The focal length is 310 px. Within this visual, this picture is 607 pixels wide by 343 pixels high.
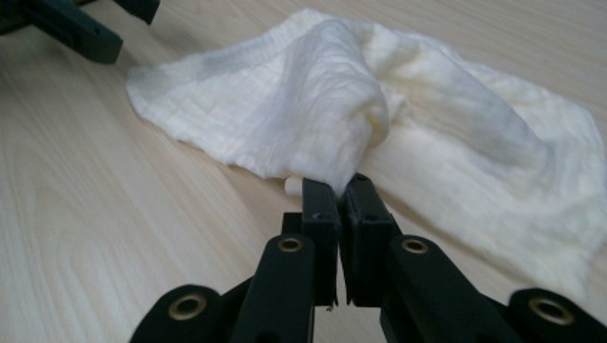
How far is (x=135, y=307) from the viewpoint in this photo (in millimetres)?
146

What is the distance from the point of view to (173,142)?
7.86 inches

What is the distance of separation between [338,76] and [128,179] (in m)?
0.14

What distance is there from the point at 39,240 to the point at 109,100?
0.345 feet

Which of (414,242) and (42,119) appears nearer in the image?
(414,242)

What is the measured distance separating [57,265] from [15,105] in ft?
0.47

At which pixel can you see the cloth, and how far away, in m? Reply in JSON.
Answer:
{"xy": [337, 122], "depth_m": 0.117}

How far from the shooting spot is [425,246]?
6.9 centimetres

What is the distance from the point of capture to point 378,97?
5.16 inches

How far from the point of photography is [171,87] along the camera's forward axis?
8.81 inches

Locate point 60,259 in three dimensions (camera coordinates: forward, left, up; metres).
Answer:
(0.160, 0.126, -0.046)

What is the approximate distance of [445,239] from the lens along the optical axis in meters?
0.16

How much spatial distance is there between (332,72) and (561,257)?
0.455ft

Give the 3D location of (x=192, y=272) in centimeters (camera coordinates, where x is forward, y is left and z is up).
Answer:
(15.4, 5.5, -5.0)

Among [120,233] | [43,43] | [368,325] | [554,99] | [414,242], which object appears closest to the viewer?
[414,242]

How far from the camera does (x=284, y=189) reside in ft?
0.58

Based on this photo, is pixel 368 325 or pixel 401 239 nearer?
pixel 401 239

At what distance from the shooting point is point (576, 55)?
234mm
